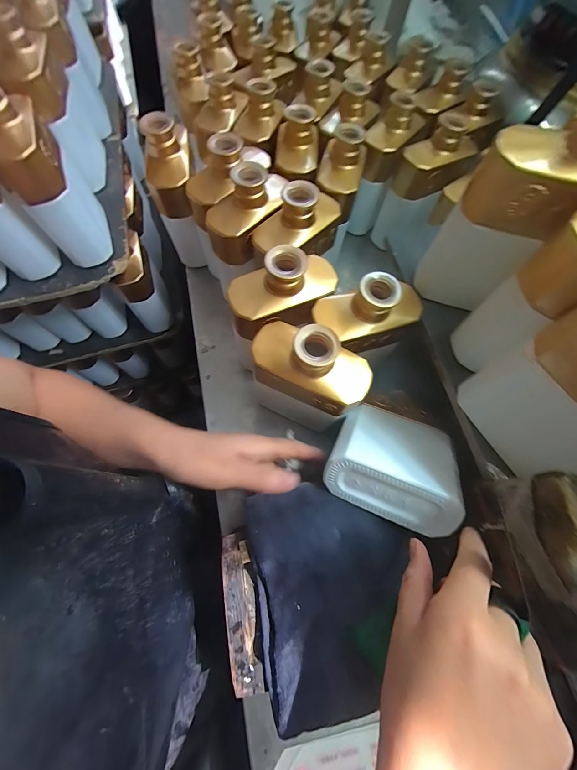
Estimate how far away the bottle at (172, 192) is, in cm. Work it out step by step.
Endpoints: (161, 111), (183, 264)
Actual span ≈ 20.8 cm
Span in pixels = √((183 − 161)² + (264 − 111)²) = 155 px
Focal length ≈ 300 px
Distance from the camera = focal length × actual span ÷ span in pixels = 300 × 20.8 ÷ 155 = 40.3 cm
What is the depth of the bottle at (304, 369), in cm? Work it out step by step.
Endpoints: (252, 374), (372, 374)
Actual span ≈ 12.8 cm
Span in pixels = 372 − 252 = 120 px
Distance from the camera = focal length × actual span ÷ span in pixels = 300 × 12.8 ÷ 120 = 32.0 cm
